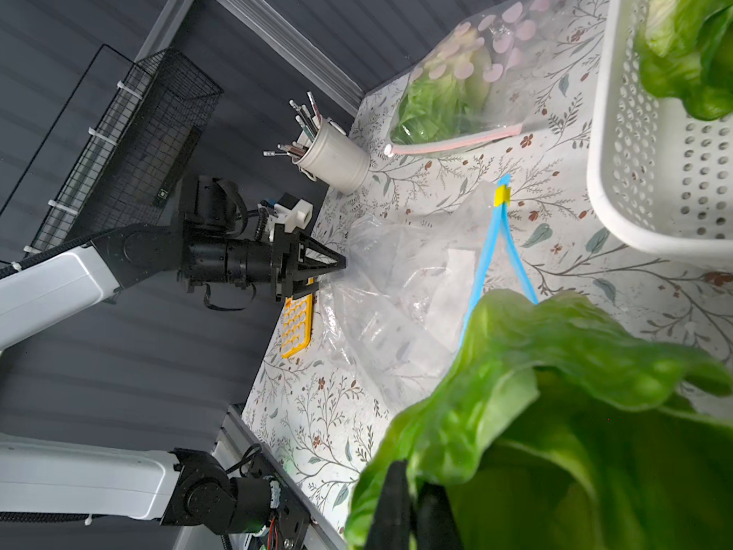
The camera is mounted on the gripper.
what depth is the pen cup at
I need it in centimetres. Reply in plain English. Roughly 64.8 cm from the viewpoint.
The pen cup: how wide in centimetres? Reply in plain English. Probably around 10.7 cm.
